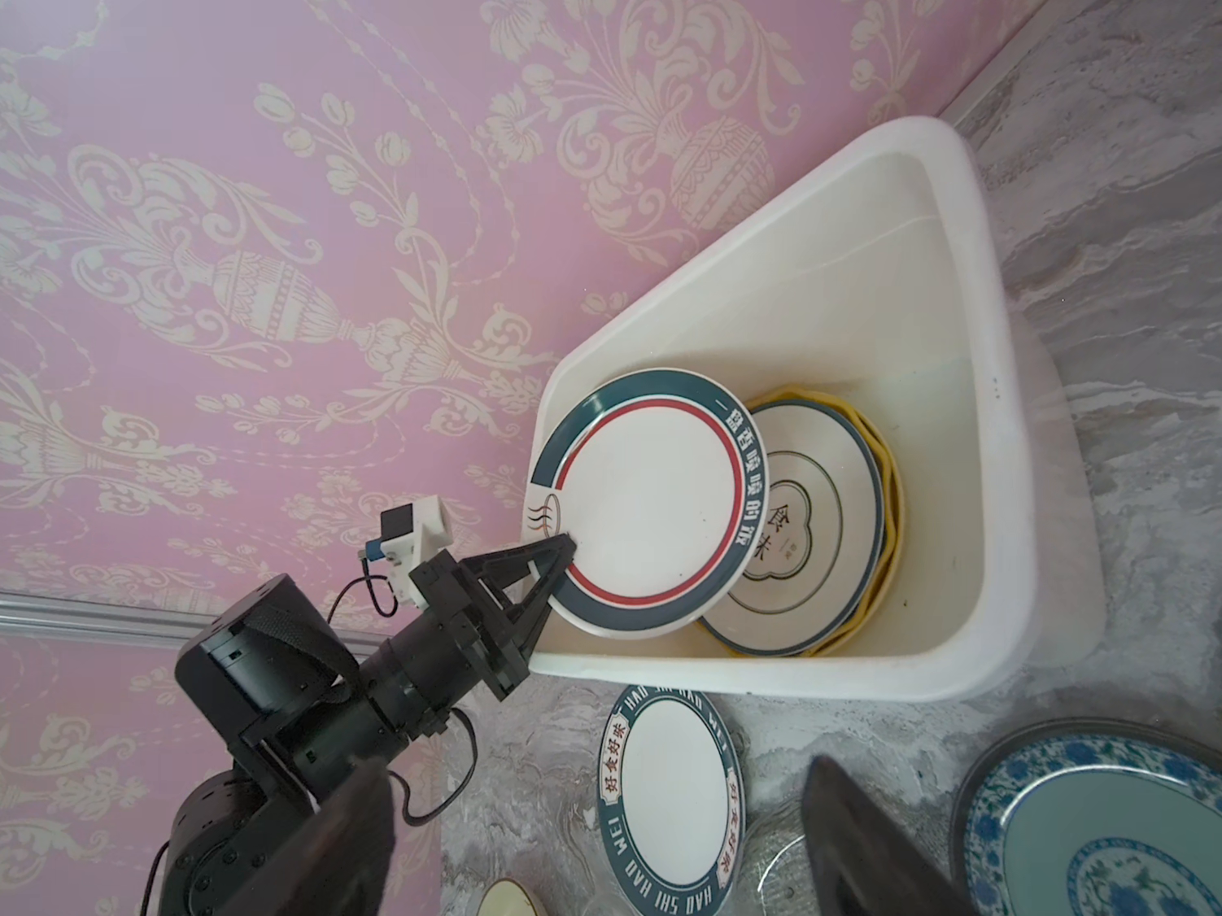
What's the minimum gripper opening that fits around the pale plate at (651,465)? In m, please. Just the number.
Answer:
0.145
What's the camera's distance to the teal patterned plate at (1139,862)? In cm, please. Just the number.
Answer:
24.9
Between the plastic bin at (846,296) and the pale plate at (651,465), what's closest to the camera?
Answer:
plastic bin
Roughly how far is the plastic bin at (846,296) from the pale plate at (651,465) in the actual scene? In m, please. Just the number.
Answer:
0.156
